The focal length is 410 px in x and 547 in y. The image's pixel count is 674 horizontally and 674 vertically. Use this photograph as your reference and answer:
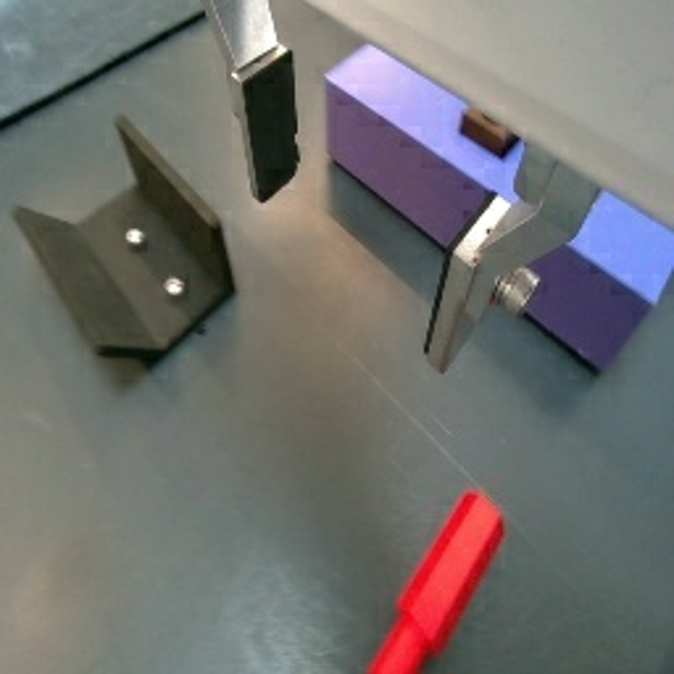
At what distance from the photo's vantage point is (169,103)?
379 millimetres

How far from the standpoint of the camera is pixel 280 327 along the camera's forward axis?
0.265m

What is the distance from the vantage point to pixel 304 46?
421 millimetres

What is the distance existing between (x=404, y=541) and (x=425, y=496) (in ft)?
0.070

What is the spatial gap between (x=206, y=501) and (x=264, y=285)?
0.114 metres

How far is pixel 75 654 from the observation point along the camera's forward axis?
18.6 cm

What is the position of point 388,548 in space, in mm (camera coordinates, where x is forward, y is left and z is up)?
(204, -29, -79)

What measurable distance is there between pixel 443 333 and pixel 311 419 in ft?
0.416

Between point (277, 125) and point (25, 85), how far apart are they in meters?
0.338

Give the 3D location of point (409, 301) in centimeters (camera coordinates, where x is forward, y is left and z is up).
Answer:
(27.2, -5.3, 1.8)

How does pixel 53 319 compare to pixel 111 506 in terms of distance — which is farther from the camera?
pixel 53 319

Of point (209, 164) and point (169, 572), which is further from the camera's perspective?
point (209, 164)

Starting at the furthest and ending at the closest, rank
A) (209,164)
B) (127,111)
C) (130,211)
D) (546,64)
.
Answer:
1. (127,111)
2. (209,164)
3. (130,211)
4. (546,64)

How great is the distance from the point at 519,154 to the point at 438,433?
0.140 metres

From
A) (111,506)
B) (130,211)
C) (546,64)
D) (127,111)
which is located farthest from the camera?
(127,111)

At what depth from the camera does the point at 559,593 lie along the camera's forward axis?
0.193 m

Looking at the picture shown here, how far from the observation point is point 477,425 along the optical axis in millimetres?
233

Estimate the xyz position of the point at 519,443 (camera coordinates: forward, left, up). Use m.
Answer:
(0.227, -0.106, -0.045)

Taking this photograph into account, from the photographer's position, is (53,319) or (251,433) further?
(53,319)

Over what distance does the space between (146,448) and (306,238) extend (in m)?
0.150

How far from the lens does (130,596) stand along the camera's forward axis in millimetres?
196

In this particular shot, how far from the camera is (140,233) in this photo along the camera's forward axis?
286 mm

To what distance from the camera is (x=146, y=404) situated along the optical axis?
241 millimetres
